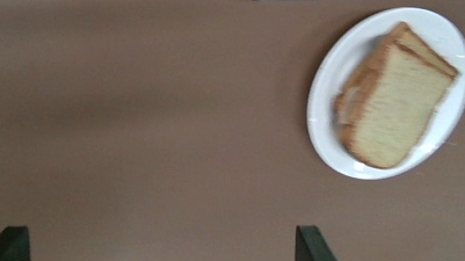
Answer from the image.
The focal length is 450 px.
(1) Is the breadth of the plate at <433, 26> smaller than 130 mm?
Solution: No
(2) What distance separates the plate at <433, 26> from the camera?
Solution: 52.6 cm
